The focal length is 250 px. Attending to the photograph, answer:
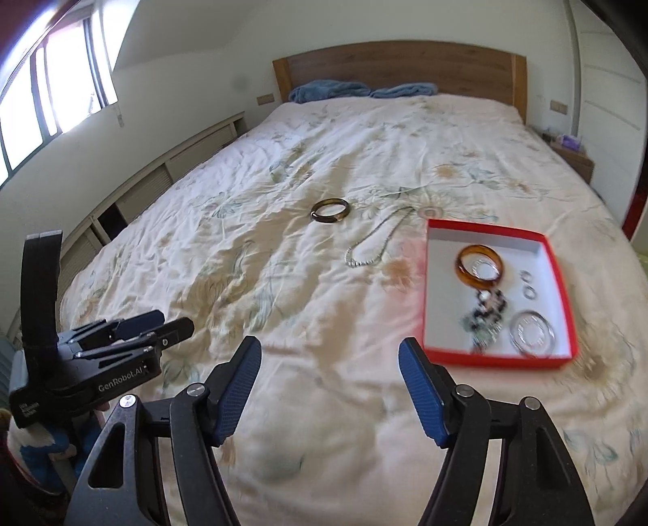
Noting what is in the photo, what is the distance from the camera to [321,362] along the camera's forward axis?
26.3cm

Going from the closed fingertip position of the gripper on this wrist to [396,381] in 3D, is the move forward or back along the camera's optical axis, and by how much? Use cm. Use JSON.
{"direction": "forward", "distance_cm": 10.8}

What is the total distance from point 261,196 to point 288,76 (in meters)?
1.623

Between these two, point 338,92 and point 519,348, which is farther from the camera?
point 338,92

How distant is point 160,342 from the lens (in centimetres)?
14.9

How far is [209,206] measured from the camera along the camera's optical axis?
59.8 cm

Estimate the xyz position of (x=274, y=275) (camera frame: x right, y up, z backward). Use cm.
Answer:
(-8.7, 0.1, -38.5)

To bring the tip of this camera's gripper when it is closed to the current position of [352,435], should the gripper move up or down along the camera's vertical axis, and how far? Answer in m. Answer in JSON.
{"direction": "down", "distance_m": 0.118}

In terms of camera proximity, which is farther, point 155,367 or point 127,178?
point 127,178

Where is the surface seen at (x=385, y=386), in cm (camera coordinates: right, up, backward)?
(5.8, -11.4, -23.8)

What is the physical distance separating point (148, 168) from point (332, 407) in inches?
67.18

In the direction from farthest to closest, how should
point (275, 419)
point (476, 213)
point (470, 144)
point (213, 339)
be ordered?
point (470, 144), point (476, 213), point (213, 339), point (275, 419)

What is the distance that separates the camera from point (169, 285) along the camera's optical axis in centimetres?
38.0

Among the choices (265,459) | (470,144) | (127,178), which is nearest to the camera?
(265,459)

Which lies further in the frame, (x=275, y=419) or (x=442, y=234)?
(x=442, y=234)

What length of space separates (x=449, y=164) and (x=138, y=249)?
853mm

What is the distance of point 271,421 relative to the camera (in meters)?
0.213

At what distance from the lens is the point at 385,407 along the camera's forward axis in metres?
0.226

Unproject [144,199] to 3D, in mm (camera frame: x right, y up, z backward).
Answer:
(-1187, 492, -1217)

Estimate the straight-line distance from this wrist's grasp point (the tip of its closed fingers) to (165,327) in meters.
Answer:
0.134

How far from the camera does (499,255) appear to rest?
317mm

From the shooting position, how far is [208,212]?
0.551 metres

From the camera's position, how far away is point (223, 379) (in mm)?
79

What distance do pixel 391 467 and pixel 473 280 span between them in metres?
0.248

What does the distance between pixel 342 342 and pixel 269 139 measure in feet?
3.461

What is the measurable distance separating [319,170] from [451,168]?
1.080 ft

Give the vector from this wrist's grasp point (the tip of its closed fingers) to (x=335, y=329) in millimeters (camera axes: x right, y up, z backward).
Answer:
(6, -27, -168)
